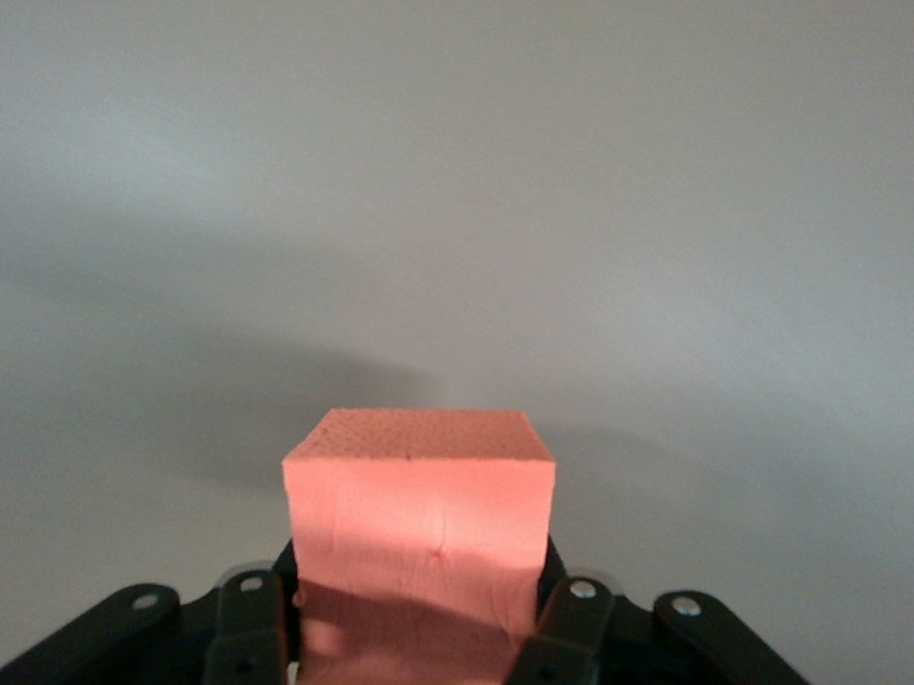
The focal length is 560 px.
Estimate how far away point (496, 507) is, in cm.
11.8
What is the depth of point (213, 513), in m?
0.249
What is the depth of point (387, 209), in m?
0.237
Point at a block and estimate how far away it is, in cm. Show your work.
Position in the image: (420, 507)
Endpoints: (294, 547), (544, 547)
Size in pixels = 544 - 294 = 250 px
Actual size ≈ 5.4 cm
Depth = focal length * actual size / size in pixels = 560 * 5.4 / 250 = 12.1 cm
